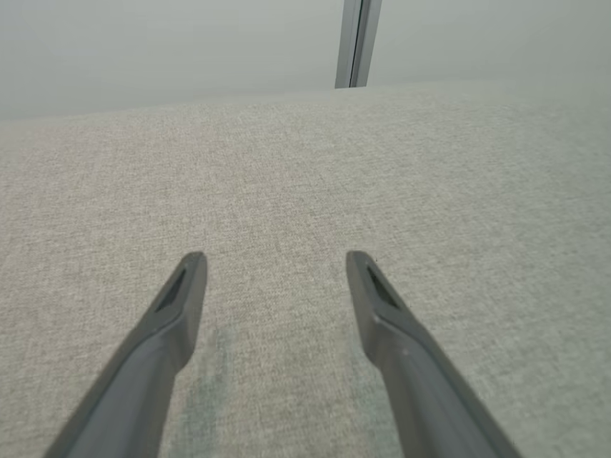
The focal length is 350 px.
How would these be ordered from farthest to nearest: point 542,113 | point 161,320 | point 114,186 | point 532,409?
point 542,113 → point 114,186 → point 532,409 → point 161,320

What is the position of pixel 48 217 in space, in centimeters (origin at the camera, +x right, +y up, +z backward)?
(-13.1, 0.6, -16.9)

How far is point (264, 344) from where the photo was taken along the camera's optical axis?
122 millimetres

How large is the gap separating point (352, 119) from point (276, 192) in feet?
0.36

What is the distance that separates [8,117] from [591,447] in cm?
69.2

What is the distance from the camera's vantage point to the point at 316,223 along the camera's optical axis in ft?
0.56

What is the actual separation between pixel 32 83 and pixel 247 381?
57.8 centimetres

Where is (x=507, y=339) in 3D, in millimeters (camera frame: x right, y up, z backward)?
(73, -40, -128)

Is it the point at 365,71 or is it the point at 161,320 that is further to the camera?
the point at 365,71

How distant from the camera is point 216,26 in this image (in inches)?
19.93

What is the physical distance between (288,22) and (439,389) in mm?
586

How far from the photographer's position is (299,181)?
19.6 centimetres

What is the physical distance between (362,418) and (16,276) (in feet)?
0.49

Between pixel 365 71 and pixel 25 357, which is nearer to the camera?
pixel 25 357

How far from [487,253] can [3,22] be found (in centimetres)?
60.8

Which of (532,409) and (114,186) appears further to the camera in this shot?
(114,186)

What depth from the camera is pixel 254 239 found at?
0.16 meters

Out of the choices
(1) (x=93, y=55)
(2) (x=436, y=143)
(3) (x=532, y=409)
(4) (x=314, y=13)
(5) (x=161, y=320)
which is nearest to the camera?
(5) (x=161, y=320)

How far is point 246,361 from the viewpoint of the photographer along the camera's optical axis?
0.12 m

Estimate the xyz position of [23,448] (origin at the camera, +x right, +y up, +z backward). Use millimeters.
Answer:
(-84, -65, -94)

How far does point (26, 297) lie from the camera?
0.13 m

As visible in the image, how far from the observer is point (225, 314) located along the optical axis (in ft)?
0.43

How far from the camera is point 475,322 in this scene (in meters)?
0.13
